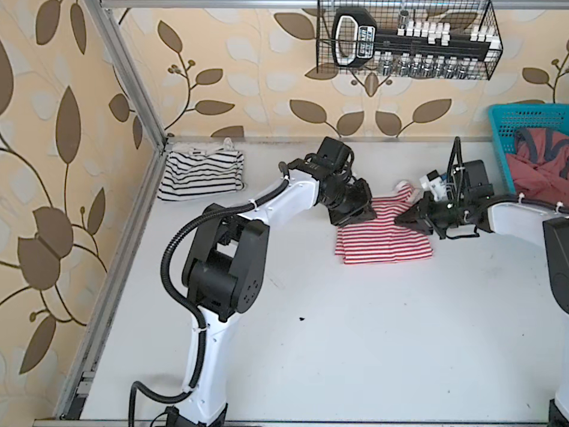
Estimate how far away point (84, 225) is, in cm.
93.1
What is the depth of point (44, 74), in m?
0.809
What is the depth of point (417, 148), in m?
1.222
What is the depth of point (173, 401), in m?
0.649
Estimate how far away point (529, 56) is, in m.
1.061
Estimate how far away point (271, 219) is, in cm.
62.4
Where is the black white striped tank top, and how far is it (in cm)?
(193, 172), 112.2 cm
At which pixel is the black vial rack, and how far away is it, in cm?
(419, 48), 84.9 cm
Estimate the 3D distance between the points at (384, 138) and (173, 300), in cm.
83.6
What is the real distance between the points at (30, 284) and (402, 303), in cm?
69.6
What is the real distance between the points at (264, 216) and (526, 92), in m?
0.841
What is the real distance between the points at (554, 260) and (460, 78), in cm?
45.5
